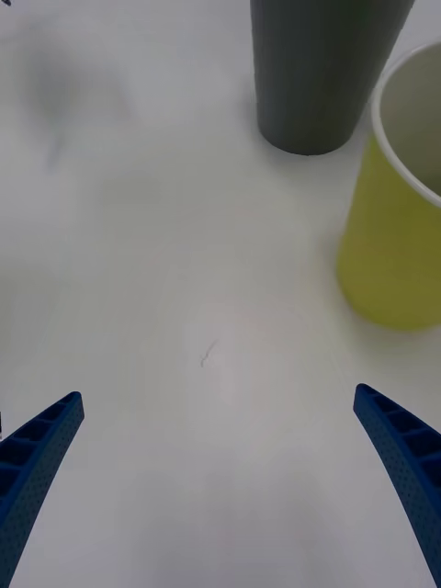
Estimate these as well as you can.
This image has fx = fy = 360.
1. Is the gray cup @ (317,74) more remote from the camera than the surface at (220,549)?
Yes.
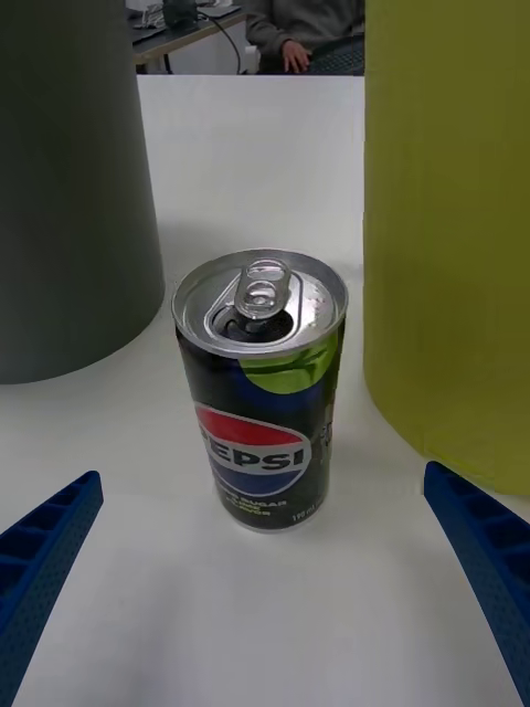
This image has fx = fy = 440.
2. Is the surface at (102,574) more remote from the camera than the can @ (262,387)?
Yes.
